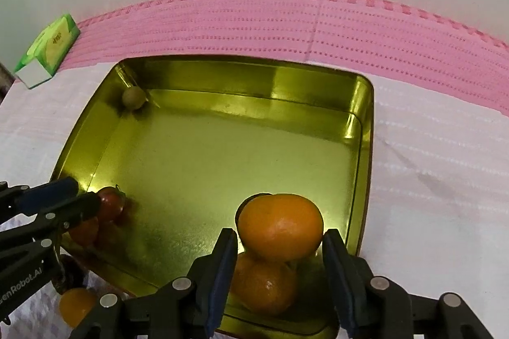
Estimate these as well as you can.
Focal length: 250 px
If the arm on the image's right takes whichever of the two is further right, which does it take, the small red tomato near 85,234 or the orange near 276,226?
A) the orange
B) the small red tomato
A) the orange

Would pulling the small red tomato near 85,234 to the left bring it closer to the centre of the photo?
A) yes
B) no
B) no

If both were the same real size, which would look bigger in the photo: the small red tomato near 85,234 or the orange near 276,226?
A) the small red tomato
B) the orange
B) the orange

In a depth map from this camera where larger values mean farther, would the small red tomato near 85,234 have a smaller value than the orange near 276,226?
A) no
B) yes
A) no

